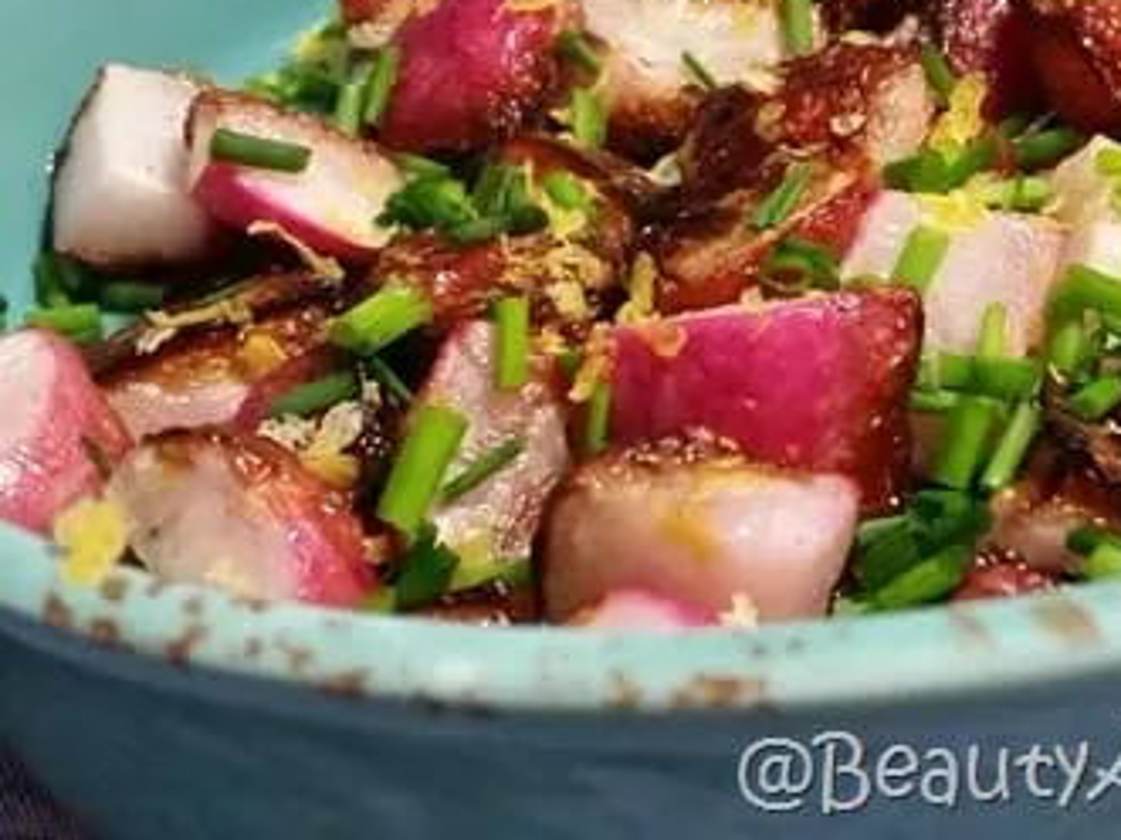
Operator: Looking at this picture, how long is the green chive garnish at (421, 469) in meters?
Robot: 0.010 m
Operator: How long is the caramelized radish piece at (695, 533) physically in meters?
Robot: 0.023 m
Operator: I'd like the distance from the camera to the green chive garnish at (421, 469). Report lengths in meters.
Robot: 0.299 m
